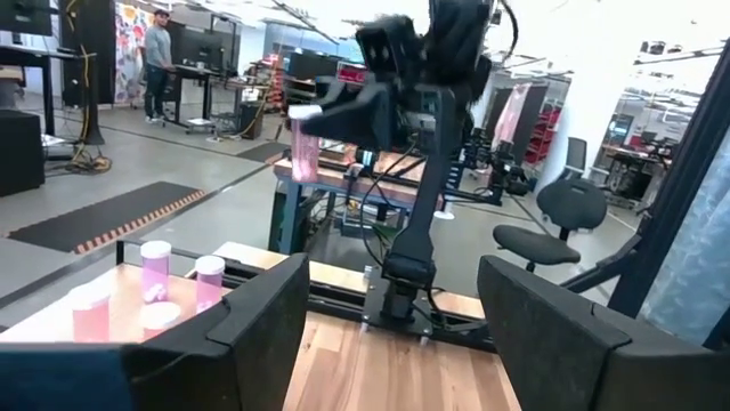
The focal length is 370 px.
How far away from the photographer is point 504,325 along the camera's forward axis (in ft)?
0.296

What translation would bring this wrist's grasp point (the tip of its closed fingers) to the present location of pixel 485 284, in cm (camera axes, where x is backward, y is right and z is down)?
(0.8, 2.2, 0.2)

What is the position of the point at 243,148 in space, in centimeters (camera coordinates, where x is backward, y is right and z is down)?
(-526.5, -176.7, -85.0)

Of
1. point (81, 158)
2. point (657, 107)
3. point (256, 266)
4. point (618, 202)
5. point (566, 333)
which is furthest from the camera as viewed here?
point (618, 202)

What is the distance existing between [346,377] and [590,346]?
529 millimetres

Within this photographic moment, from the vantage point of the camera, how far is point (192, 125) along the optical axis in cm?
553.8

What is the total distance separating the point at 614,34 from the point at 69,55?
18.923ft

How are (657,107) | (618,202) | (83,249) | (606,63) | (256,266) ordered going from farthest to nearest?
(618,202) > (657,107) > (606,63) > (83,249) > (256,266)

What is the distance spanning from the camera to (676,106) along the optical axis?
15.895 feet

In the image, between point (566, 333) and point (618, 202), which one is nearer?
point (566, 333)

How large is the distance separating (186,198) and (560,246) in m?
3.007

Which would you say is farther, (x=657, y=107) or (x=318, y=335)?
(x=657, y=107)

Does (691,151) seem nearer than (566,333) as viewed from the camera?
No

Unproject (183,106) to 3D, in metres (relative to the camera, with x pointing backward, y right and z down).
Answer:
(-5.631, -2.826, -1.561)

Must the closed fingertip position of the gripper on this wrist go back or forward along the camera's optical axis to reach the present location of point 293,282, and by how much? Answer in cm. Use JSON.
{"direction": "back", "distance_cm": 2.3}

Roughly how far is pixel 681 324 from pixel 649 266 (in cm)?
260.8

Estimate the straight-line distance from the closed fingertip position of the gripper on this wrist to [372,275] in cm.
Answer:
69.0

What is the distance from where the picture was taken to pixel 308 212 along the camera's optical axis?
2.445m

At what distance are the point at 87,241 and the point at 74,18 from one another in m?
2.448

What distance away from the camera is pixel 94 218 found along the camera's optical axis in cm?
263.1

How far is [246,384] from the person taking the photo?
61 millimetres

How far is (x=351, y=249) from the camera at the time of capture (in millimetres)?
2741

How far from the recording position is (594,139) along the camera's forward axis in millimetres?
4684

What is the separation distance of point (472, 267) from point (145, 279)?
2.845 metres

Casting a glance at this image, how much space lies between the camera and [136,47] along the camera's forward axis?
480.4 centimetres

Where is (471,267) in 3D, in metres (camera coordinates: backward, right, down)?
(-2.976, 0.840, 0.476)

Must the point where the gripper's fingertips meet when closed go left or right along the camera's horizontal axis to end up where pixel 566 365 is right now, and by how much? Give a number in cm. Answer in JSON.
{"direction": "right", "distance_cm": 2.7}
